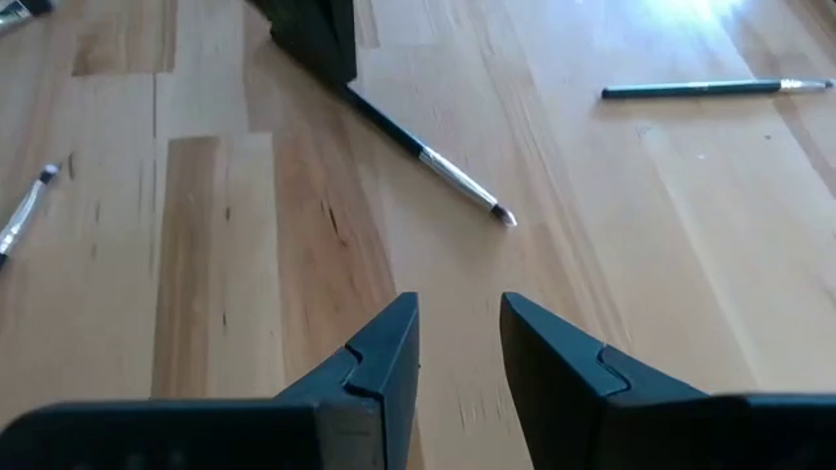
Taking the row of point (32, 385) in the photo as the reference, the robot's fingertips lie above it.
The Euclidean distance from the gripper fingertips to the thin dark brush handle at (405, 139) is 11 cm.
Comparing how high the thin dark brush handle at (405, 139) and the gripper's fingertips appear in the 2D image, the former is higher.
